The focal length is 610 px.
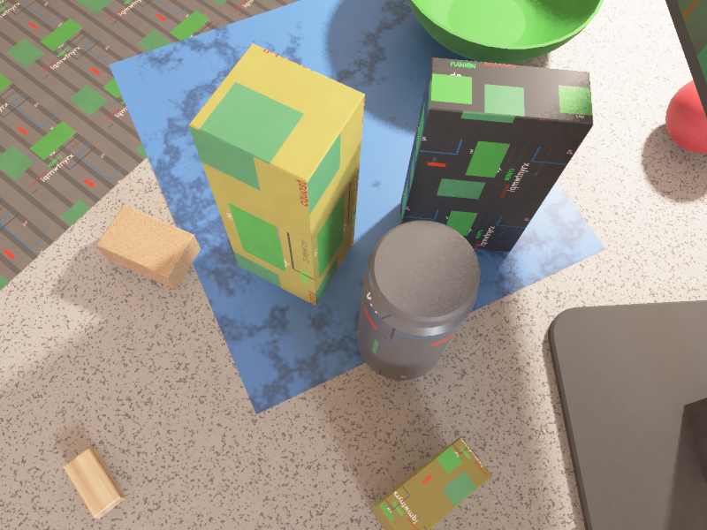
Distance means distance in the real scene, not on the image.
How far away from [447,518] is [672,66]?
478 millimetres

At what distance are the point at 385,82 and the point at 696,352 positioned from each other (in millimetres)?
354

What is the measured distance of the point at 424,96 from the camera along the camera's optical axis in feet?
1.275

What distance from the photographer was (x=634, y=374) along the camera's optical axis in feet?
1.535

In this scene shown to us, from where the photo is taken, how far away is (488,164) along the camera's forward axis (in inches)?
15.65

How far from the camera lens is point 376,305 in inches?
14.10

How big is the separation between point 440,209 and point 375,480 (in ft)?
0.668

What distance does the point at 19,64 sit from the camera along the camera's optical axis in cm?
165.9

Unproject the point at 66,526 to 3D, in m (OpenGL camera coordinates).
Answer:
(-0.198, -0.181, -0.423)

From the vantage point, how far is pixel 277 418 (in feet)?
1.497

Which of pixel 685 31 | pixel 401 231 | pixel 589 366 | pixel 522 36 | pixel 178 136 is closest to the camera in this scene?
pixel 401 231

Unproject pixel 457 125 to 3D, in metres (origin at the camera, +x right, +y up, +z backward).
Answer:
(0.062, 0.083, -0.363)

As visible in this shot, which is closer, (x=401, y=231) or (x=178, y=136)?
(x=401, y=231)

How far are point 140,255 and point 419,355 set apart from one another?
0.757 feet

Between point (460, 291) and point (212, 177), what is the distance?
16.3 centimetres

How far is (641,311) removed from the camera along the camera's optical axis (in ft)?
1.602

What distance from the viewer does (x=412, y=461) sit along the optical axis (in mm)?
447

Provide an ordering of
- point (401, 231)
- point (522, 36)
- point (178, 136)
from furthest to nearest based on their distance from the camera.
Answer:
1. point (522, 36)
2. point (178, 136)
3. point (401, 231)

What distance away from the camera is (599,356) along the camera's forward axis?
1.551 feet

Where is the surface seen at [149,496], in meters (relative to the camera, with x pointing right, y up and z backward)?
(-0.144, -0.164, -0.432)

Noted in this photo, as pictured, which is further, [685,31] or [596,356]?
[596,356]

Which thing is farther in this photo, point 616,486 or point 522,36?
point 522,36

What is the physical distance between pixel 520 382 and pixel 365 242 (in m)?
0.167
